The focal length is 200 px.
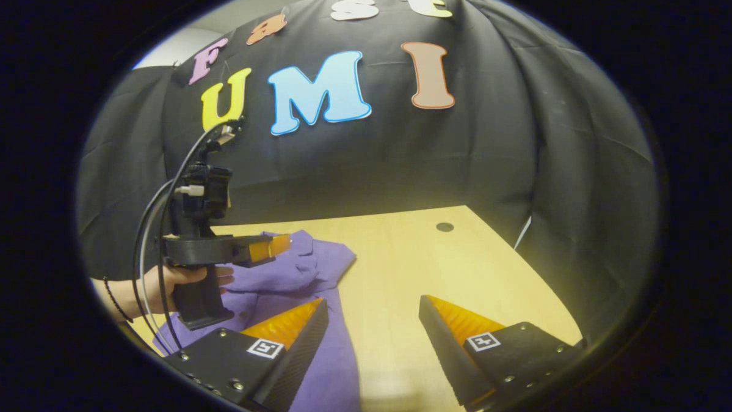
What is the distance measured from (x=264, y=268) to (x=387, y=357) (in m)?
0.333

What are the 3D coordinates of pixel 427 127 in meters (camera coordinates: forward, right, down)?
(0.543, 0.190, -0.277)

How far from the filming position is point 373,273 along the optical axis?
388 mm

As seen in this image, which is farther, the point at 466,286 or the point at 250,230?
the point at 250,230

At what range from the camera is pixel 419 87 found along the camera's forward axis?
485 millimetres

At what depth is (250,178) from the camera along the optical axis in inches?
25.00

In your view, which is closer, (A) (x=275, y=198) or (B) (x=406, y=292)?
(B) (x=406, y=292)

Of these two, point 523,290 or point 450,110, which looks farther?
point 450,110

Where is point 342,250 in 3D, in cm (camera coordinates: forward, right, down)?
(43.9, -5.4, 11.7)

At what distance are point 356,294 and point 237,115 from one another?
2.559ft

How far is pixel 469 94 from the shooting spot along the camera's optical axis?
48.1 centimetres

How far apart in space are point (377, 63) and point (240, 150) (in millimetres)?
588

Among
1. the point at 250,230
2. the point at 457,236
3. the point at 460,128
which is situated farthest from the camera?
the point at 250,230

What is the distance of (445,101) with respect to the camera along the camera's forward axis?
19.69 inches

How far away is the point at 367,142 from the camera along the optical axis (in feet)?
1.858

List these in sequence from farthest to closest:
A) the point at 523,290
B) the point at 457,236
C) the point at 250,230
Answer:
1. the point at 250,230
2. the point at 457,236
3. the point at 523,290

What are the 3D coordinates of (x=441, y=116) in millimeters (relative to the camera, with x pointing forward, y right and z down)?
(526, 237, -322)

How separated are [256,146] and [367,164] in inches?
16.08

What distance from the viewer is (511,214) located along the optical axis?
0.598 m

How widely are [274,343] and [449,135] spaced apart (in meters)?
0.667

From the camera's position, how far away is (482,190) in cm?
59.8

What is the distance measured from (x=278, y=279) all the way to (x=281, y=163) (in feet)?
1.435

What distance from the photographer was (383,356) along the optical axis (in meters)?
0.206
